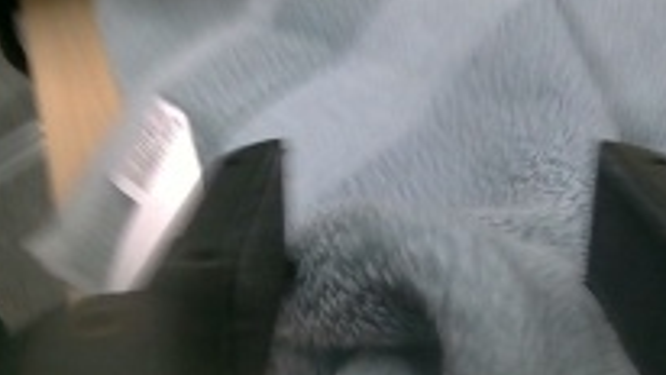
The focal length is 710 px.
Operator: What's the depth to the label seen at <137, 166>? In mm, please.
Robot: It's 237 millimeters away.
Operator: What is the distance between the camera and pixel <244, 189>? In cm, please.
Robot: Close to 9.1 centimeters.
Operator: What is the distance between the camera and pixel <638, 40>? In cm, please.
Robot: It's roughly 21.4 centimeters from the lens.
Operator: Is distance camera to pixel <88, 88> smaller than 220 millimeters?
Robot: nope
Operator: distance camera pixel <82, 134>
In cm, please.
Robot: Around 27.3 centimeters.
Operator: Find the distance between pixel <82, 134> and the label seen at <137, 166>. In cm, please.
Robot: It's about 4.8 centimeters.
